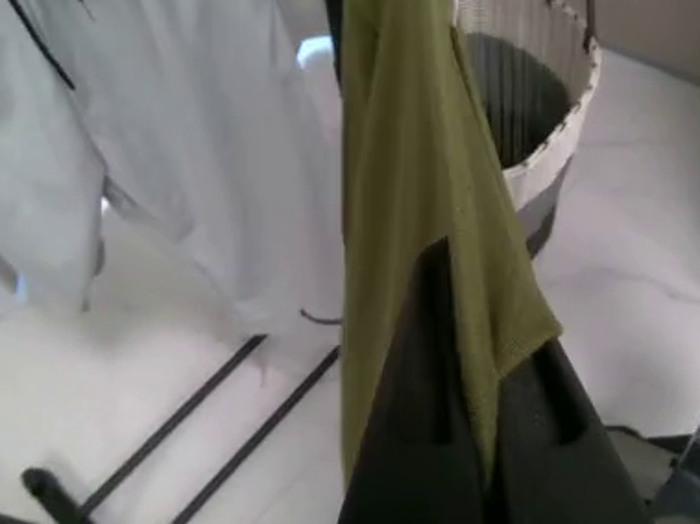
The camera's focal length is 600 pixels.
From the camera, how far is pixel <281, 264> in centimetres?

About 73.7 cm.

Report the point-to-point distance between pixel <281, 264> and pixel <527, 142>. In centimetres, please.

About 70.7 cm.

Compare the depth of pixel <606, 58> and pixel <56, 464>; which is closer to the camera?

Pixel <56, 464> is closest.

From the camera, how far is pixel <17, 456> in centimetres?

Around 111.4 cm.

